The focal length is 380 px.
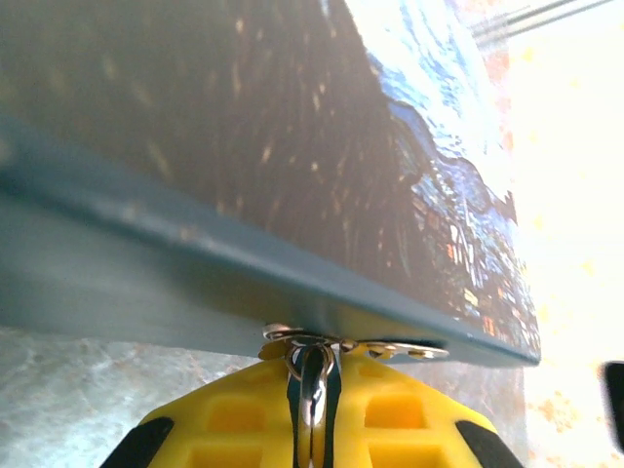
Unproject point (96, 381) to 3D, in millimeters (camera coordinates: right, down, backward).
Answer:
(-60, 42, -107)

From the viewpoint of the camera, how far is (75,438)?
103 mm

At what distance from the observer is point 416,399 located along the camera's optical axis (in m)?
0.070

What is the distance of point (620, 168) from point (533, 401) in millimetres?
362

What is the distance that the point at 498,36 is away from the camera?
0.558 meters

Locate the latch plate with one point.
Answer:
[390,348]

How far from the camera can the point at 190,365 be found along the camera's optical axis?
13.1 centimetres

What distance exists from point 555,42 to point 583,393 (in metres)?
0.541

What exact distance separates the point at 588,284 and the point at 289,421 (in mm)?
637

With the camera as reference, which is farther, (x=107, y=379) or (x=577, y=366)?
(x=577, y=366)

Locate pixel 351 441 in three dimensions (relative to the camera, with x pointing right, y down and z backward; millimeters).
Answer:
(7, 31, -58)

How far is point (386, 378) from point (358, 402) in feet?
0.035

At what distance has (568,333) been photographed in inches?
21.81

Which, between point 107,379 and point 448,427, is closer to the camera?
point 448,427

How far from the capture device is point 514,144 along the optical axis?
2.077 feet

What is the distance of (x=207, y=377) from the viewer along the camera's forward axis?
0.446ft

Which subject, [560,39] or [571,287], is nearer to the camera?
[571,287]

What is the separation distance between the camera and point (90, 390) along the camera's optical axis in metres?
0.106
